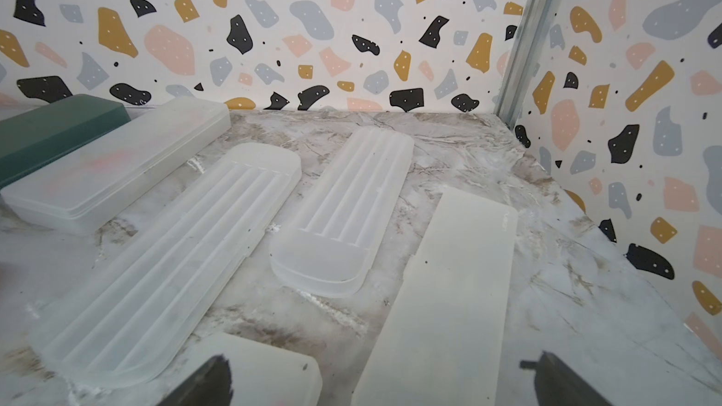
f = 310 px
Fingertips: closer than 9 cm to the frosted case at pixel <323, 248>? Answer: no
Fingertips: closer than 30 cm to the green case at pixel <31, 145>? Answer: no
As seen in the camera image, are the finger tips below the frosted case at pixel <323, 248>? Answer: yes
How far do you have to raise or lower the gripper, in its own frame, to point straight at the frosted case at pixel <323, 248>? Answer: down 5.4 cm
